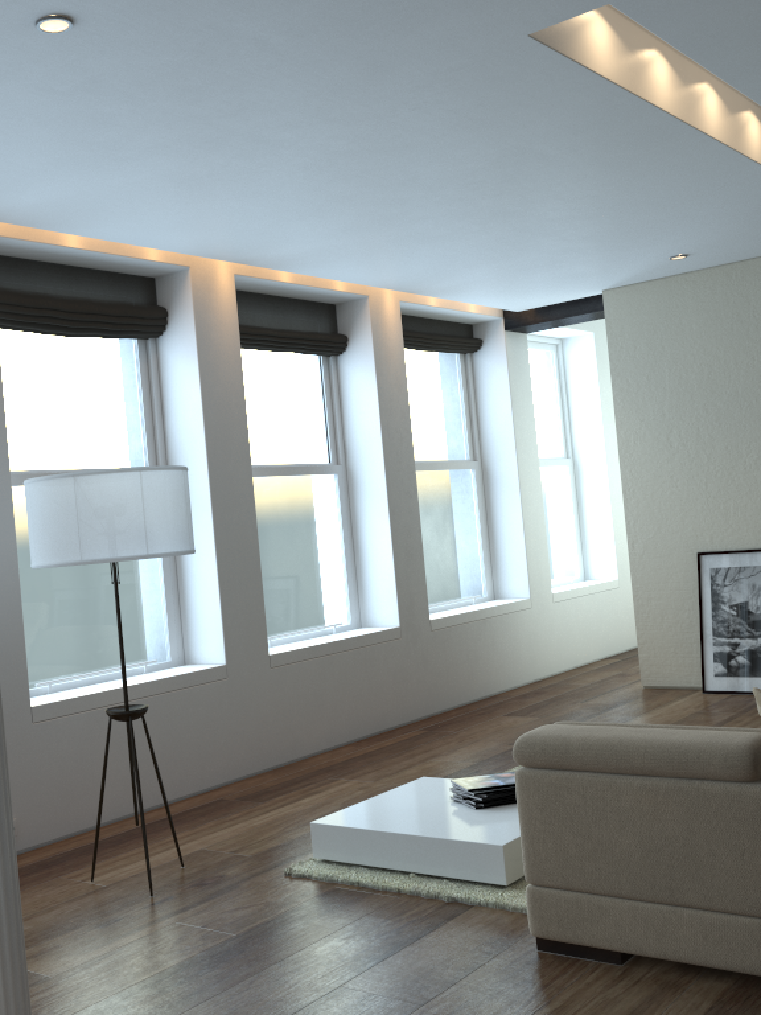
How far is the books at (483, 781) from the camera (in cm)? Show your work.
Edge pixels: (452, 786), (515, 780)
Real span ≈ 27.2 cm
Span in the image = √((515 − 452)² + (786 − 780)²) = 63 px
Focal length ≈ 1170 px
Distance = focal length × real span ÷ span in the image = 1170 × 27.2 ÷ 63 = 505.1 cm
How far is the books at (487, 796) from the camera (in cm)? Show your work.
Edge pixels: (453, 796), (516, 796)
Real span ≈ 27.2 cm
Span in the image = 516 − 453 = 63 px
Distance = focal length × real span ÷ span in the image = 1170 × 27.2 ÷ 63 = 505.1 cm
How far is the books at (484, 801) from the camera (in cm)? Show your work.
Edge pixels: (453, 801), (516, 802)
Real span ≈ 27.5 cm
Span in the image = √((516 − 453)² + (802 − 801)²) = 63 px
Distance = focal length × real span ÷ span in the image = 1170 × 27.5 ÷ 63 = 510.7 cm
